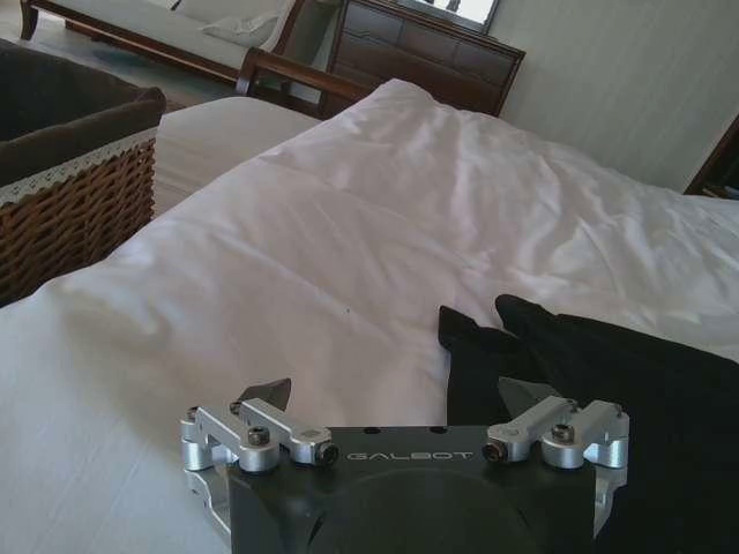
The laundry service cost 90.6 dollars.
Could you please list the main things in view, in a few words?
Bed, wicker basket, black fabric, dresser, daybed, gripper
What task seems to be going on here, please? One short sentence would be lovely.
A robot gripper seems to be about to pick up a black garment or cloth from a bed.
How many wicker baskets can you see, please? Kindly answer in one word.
One
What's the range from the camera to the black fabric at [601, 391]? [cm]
around 32.2cm
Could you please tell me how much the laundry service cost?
90.6 dollars
